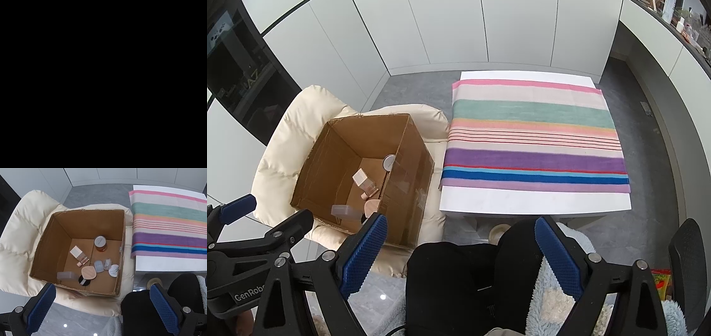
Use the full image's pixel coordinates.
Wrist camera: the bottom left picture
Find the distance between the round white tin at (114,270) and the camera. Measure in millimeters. 502 mm.
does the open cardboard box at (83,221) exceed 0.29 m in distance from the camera Yes.
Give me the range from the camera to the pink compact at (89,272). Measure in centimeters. 50.8 cm.
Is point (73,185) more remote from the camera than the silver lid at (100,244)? Yes.
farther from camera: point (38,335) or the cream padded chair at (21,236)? Point (38,335).
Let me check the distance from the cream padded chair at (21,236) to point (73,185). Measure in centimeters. 134.1 cm.
